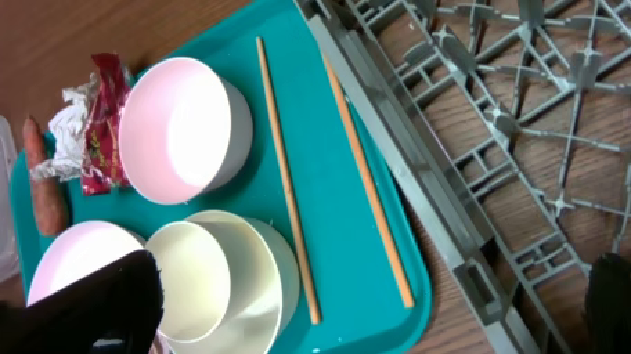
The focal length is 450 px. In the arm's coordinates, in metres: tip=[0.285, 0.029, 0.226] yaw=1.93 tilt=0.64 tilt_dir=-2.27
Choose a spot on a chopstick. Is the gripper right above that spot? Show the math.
Chopstick: at (263, 62)
Where the gripper would land: (490, 200)
Gap right in the picture ~ -0.190 m
Gap up in the picture ~ 0.113 m
Picture right, in the arm's axes = (cos(yaw), sin(yaw)) = (cos(1.93), sin(1.93)) = (-0.352, 0.936)
Picture up, in the arm's axes = (-sin(yaw), cos(yaw)) = (-0.936, -0.352)
Move = gap right * picture right + gap up * picture up = -0.190 * (-0.352, 0.936) + 0.113 * (-0.936, -0.352) = (-0.039, -0.218) m
Target = tip + move = (0.285, 0.029) + (-0.039, -0.218) = (0.246, -0.189) m
Distance to move = sqrt((-0.039)**2 + (-0.218)**2) = 0.221 m
Lined up (within 0.02 m)? 0.221 >= 0.02, so no
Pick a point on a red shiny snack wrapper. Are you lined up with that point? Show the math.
Red shiny snack wrapper: at (104, 176)
Where the gripper would land: (490, 200)
Gap right in the picture ~ -0.344 m
Gap up in the picture ~ 0.013 m
Picture right, in the arm's axes = (cos(yaw), sin(yaw)) = (cos(1.93), sin(1.93)) = (-0.352, 0.936)
Picture up, in the arm's axes = (-sin(yaw), cos(yaw)) = (-0.936, -0.352)
Move = gap right * picture right + gap up * picture up = -0.344 * (-0.352, 0.936) + 0.013 * (-0.936, -0.352) = (0.109, -0.327) m
Target = tip + move = (0.285, 0.029) + (0.109, -0.327) = (0.394, -0.298) m
Distance to move = sqrt(0.109**2 + (-0.327)**2) = 0.345 m
Lined up (within 0.02 m)? 0.345 >= 0.02, so no
